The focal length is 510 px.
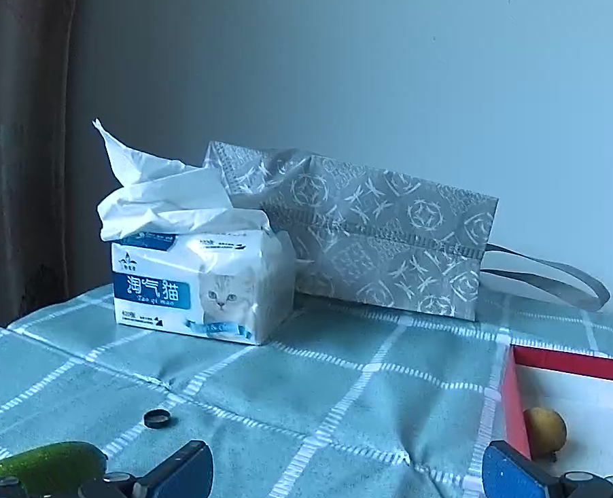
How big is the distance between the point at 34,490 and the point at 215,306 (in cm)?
21.3

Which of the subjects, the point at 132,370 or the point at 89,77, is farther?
the point at 89,77

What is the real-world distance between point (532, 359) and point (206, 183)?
0.268m

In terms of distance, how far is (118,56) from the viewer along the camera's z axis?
0.903m

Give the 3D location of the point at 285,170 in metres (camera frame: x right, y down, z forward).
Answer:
(-0.020, -0.075, 0.485)

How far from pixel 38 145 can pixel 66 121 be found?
3.43 inches

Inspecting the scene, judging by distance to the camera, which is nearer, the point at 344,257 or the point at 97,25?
the point at 344,257

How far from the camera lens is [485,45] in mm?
675

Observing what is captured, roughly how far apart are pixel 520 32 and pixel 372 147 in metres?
0.289

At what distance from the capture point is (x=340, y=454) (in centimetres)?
24.4

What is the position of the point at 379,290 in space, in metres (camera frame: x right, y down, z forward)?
(0.065, 0.037, 0.453)

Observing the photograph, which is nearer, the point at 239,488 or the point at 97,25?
the point at 239,488

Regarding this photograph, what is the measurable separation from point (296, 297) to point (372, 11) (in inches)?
19.62

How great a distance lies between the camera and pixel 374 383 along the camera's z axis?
0.325 m

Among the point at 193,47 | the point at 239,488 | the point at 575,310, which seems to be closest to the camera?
the point at 239,488

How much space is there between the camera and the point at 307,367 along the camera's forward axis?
0.347m

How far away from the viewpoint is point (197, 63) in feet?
2.788

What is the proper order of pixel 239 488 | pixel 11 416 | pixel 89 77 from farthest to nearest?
1. pixel 89 77
2. pixel 11 416
3. pixel 239 488

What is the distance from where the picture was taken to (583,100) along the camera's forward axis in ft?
2.073

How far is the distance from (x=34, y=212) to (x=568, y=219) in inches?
37.33

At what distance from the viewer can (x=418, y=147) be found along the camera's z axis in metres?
0.739

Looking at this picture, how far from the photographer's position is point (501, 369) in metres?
0.354

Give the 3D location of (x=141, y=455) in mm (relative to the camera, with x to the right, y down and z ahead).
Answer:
(-86, 102, 235)
